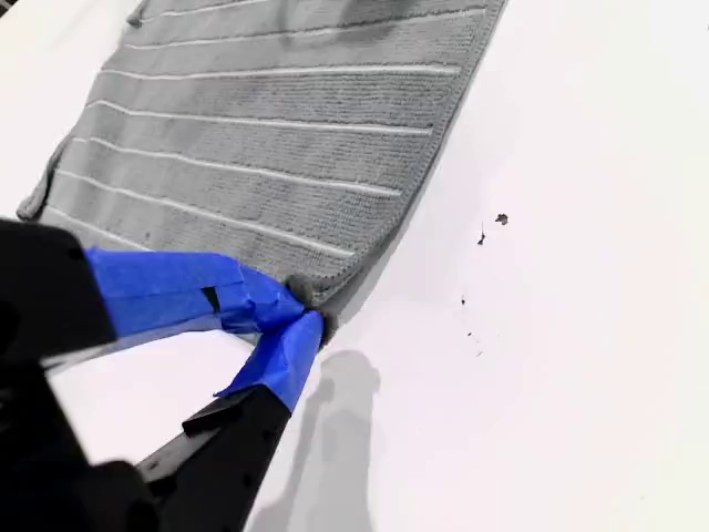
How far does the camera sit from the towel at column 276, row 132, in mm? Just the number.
220
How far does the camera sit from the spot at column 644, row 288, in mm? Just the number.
122
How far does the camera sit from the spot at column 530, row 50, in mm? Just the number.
164
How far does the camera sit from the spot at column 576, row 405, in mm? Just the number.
121
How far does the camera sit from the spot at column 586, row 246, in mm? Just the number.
133
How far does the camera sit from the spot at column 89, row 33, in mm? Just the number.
398
